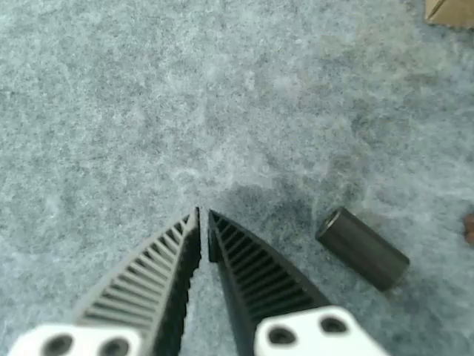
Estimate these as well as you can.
To fit around the lone black sleeve, the fingers should spread 1.6 centimeters.
